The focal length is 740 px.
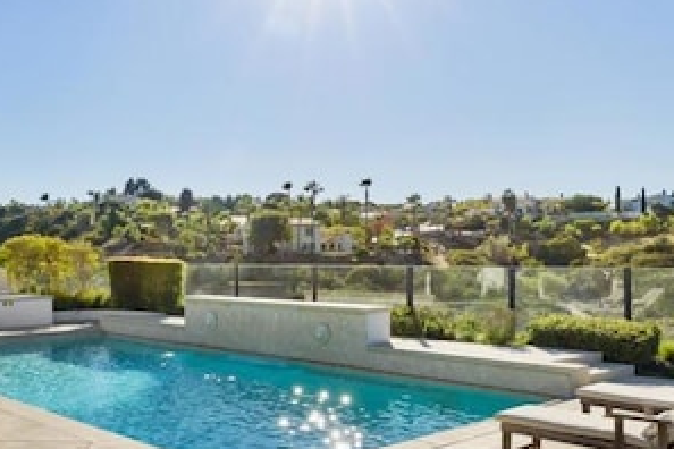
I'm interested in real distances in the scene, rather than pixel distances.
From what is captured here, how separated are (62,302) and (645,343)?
13571 millimetres

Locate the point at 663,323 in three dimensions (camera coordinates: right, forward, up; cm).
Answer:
(505, 1283, -160)

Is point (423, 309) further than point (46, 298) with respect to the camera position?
No

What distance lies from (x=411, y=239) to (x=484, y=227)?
14.8 m

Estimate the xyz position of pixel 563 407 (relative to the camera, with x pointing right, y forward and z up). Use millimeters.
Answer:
(2459, 8775, -2053)

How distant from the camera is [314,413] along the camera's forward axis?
972 cm

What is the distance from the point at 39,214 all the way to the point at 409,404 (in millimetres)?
69723

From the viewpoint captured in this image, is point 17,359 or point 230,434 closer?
point 230,434

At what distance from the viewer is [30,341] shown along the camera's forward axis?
49.2 ft

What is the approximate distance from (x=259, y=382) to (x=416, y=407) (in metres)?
2.82

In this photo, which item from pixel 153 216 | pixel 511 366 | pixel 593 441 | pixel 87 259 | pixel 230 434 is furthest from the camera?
pixel 153 216

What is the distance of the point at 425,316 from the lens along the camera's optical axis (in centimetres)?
1402

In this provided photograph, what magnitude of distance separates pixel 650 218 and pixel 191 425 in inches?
2223

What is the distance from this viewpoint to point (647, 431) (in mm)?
5952

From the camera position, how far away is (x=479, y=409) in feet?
32.7

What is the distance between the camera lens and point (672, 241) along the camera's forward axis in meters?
46.6

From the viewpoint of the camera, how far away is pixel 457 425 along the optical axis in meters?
9.20

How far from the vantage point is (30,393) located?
10.6 metres

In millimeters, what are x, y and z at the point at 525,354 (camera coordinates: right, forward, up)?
(2703, 11584, -1954)

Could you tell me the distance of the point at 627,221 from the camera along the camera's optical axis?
209 ft

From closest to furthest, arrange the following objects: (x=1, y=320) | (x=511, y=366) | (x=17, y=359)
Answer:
(x=511, y=366), (x=17, y=359), (x=1, y=320)

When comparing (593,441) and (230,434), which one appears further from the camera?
(230,434)

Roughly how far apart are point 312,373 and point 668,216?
56478 mm
